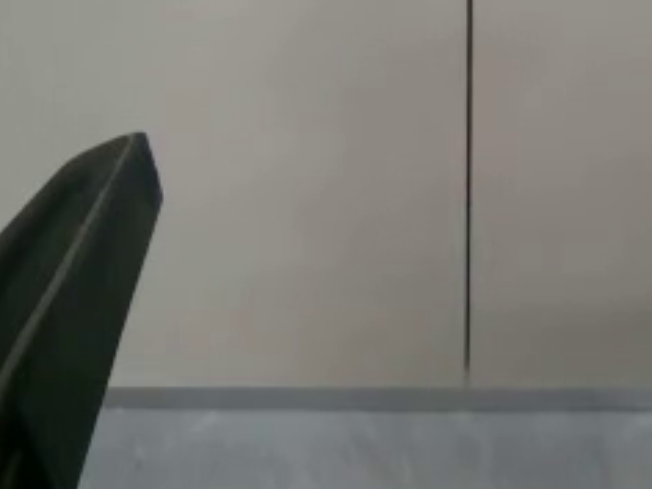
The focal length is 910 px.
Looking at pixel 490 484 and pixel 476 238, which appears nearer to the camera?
pixel 476 238

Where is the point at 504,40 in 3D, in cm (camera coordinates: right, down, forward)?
(9.1, -10.5, 44.9)

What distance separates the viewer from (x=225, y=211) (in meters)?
0.56

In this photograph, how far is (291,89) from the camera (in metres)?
0.48

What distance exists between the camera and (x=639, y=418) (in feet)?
2.49

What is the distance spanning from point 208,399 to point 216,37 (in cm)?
41.3

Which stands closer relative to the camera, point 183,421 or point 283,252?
point 283,252

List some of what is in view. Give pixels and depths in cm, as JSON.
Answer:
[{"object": "double cabinet doors", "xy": [468, 20], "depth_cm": 44.3}]

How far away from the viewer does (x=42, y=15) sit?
18.27 inches

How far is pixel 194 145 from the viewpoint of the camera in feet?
1.70

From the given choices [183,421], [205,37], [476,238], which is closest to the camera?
[205,37]

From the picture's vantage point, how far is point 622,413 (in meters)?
0.76

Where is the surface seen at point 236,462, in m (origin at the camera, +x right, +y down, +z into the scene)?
(-0.073, 0.183, 0.779)

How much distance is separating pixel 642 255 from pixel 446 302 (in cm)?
13.3

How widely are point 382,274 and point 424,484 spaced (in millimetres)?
241

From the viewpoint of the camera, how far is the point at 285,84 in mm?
482

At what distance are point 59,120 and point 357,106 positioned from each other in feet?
0.55

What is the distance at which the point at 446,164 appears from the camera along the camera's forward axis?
20.19 inches
